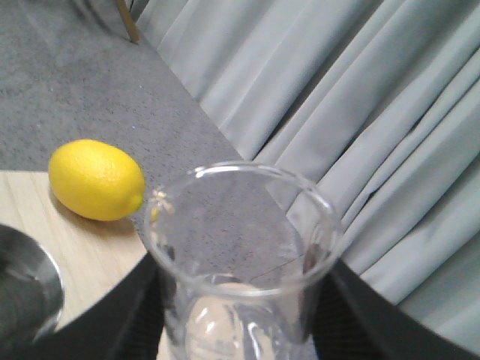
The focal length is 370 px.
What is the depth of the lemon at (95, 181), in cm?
32.1
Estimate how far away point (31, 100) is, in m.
0.450
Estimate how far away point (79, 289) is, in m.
0.279
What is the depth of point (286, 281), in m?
0.080
